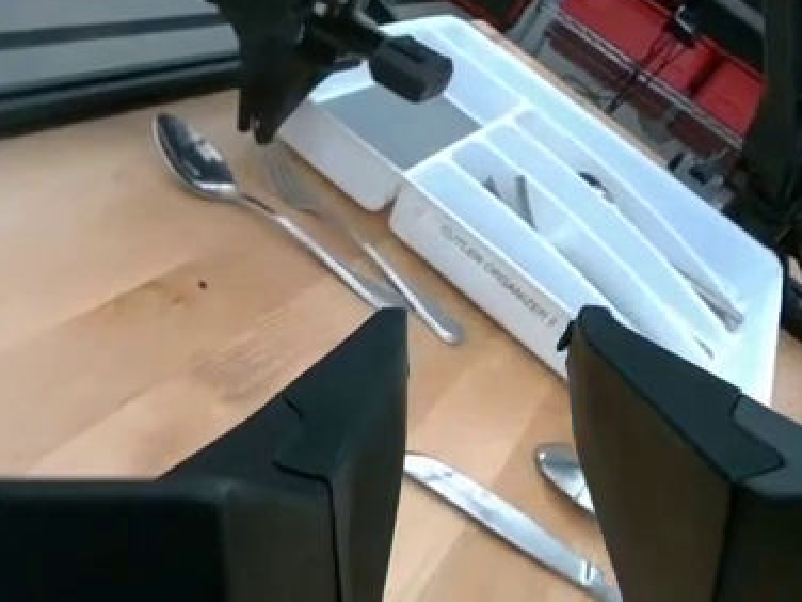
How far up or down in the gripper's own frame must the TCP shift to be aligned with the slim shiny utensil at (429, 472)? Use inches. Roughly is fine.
down 7
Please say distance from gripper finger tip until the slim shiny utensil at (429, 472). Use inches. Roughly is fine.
10
